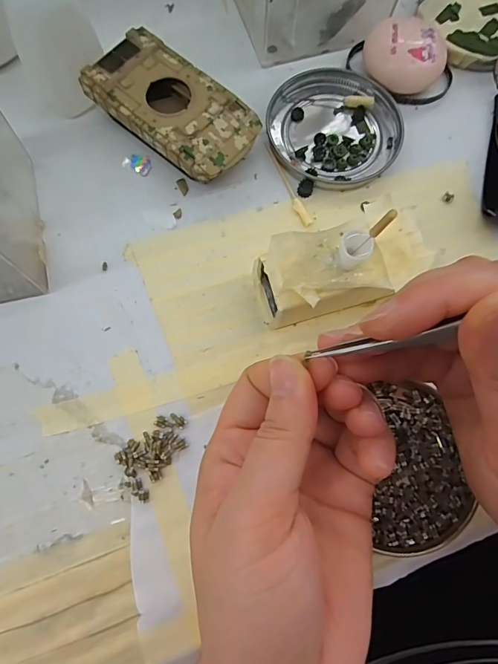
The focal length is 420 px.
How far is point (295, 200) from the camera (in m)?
0.24
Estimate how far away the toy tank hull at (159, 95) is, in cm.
23.9
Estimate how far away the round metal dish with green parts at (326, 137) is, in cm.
25.1
